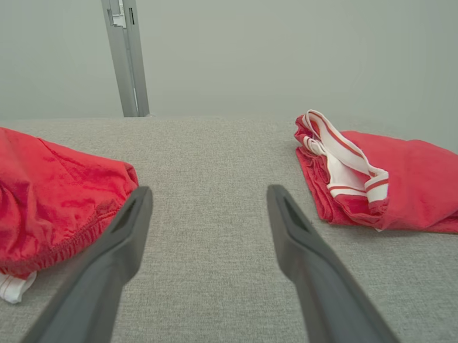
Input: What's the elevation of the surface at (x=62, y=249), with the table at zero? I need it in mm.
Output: Its height is 32 mm.
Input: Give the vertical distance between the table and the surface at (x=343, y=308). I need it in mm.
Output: It's 130 mm up.
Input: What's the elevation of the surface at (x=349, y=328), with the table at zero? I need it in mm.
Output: Its height is 130 mm.
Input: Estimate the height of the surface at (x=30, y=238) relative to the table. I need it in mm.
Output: Its height is 45 mm.
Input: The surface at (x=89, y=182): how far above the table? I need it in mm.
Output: It's 29 mm up.
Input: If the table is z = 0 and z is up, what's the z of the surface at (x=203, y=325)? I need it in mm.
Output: Its height is 0 mm.
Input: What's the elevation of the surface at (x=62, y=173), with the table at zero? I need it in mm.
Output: It's 36 mm up.
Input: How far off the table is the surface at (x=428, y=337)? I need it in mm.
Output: Its height is 0 mm.
